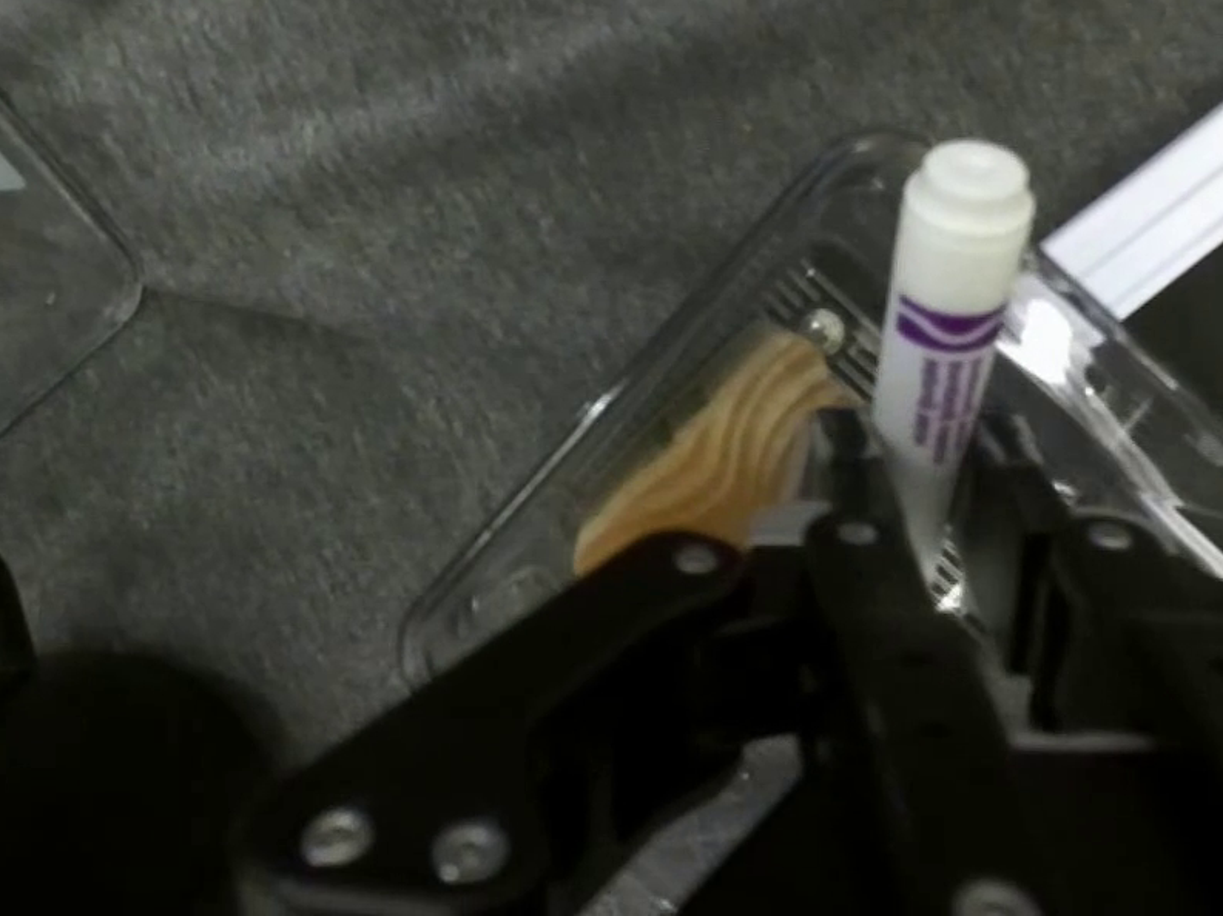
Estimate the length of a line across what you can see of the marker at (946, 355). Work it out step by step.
Real size ≈ 1.4 cm
Edges: (882, 337), (990, 368)
Apparent size = √((990 - 882)² + (368 - 337)²) = 112 px
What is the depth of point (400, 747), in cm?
9.1
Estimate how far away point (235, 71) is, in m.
0.22
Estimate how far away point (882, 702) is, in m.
0.09
